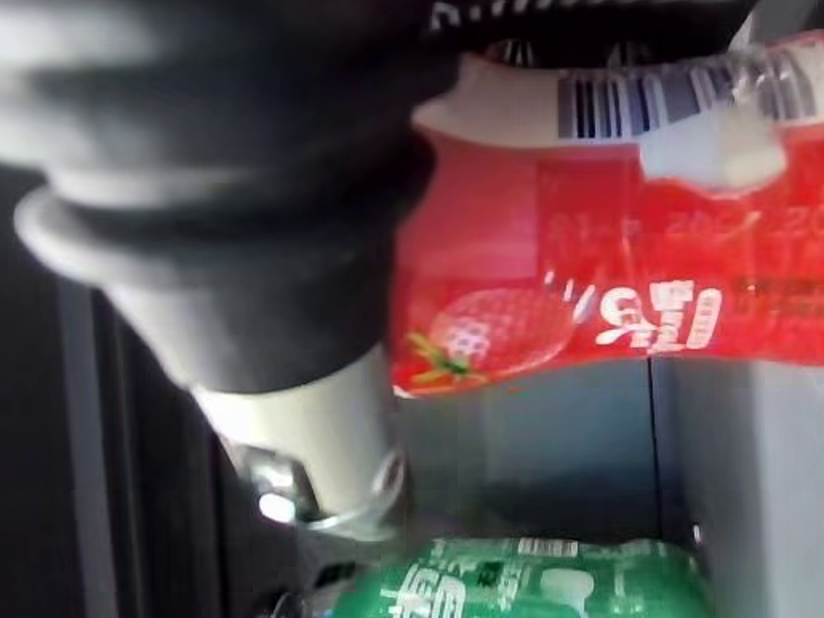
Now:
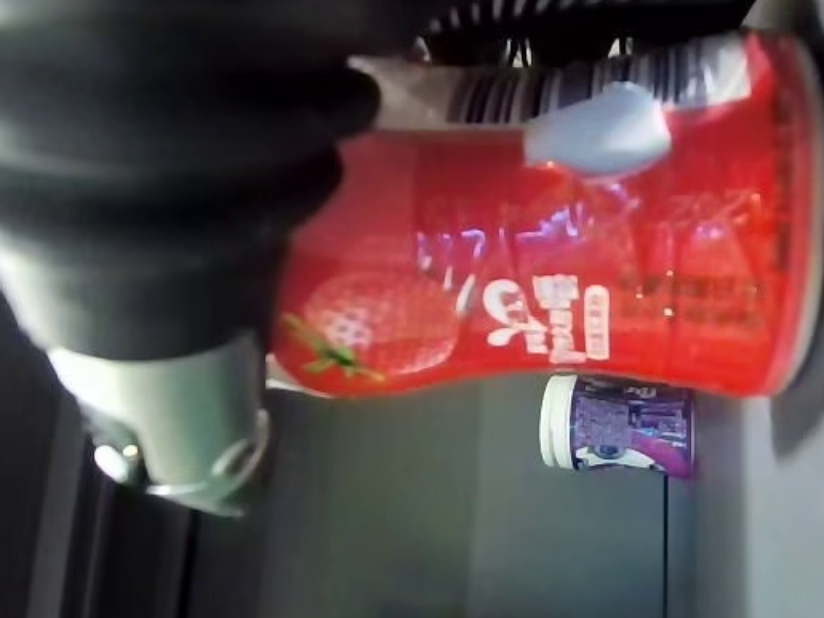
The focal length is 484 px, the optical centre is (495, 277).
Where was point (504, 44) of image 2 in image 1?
on the gripper
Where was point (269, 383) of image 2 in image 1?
on the gripper
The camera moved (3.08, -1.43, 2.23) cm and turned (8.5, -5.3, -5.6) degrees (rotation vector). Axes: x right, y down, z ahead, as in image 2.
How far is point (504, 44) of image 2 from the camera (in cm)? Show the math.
Match in image 1: it moves with the camera, so can't triangulate
Depth by eye ≈ 9.6 cm
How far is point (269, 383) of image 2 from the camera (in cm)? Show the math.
Match in image 1: it moves with the camera, so can't triangulate
Depth by eye ≈ 9.4 cm
